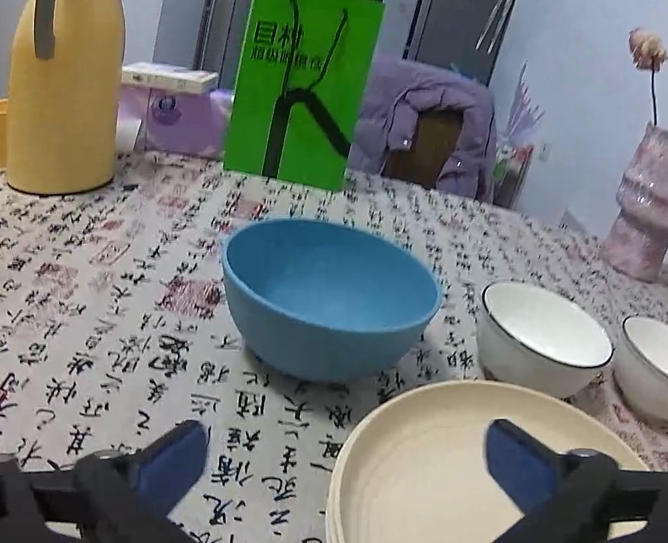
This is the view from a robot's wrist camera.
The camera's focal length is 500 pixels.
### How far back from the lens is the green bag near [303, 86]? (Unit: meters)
0.650 m.

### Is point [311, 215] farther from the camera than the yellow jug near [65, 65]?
Yes.

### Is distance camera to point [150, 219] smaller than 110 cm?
Yes.

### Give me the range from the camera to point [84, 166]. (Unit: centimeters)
52.4 cm.

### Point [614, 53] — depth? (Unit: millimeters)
1506 mm.

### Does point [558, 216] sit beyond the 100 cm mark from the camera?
Yes.

